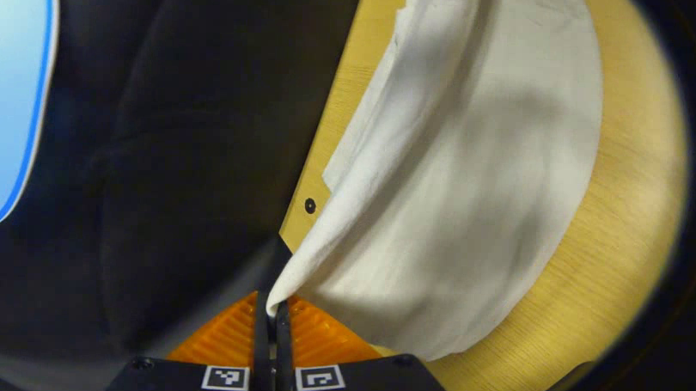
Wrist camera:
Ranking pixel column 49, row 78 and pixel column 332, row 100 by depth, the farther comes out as pixel column 332, row 100.
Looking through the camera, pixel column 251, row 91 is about 264 mm away.
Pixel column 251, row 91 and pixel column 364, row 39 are 197 mm apart.
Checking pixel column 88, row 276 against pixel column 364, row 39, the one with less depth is pixel column 88, row 276.
